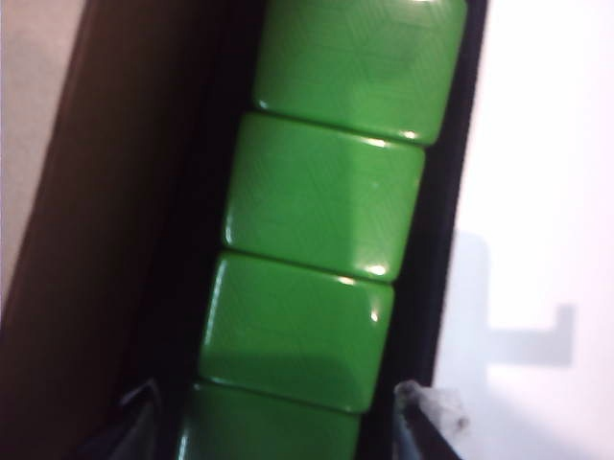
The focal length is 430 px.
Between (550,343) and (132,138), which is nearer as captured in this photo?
(132,138)

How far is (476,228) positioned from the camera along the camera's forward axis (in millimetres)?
126

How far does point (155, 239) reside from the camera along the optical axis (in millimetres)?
122

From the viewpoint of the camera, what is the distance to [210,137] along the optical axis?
0.123 meters

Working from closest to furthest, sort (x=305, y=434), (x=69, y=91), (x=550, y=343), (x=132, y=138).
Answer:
(x=69, y=91)
(x=132, y=138)
(x=305, y=434)
(x=550, y=343)

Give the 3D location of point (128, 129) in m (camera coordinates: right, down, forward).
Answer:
(-0.035, -0.019, 0.083)

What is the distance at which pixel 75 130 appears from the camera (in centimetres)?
6.5

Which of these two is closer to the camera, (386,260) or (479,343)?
(386,260)

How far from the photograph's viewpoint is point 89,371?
0.331ft

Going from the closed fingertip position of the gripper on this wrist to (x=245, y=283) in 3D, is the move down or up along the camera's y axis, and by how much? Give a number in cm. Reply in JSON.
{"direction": "up", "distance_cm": 2.5}

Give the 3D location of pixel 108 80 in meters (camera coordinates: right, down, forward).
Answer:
(-0.033, -0.024, 0.070)

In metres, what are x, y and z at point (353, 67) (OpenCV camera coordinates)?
(0.009, -0.037, 0.098)

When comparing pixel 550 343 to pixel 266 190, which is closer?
pixel 266 190

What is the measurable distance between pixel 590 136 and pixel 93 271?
0.427 feet

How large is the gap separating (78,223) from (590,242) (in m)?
0.129

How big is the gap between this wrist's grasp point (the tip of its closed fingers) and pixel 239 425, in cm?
1.8

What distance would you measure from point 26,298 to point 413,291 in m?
0.095

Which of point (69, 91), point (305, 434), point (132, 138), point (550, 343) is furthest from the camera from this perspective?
point (550, 343)

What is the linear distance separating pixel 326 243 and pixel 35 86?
64 millimetres

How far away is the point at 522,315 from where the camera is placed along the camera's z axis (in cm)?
12.8

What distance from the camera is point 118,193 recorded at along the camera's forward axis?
0.287 feet

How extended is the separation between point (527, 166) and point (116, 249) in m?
0.109

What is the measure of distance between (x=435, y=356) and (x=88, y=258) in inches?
3.82

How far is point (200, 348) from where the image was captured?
0.352ft

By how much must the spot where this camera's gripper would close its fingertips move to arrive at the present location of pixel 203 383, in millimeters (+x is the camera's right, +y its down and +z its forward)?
(-18, -1, 12)

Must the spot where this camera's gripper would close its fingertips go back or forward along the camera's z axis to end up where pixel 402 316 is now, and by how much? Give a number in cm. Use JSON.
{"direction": "forward", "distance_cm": 3.3}

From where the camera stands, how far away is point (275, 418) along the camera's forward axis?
10.7 centimetres
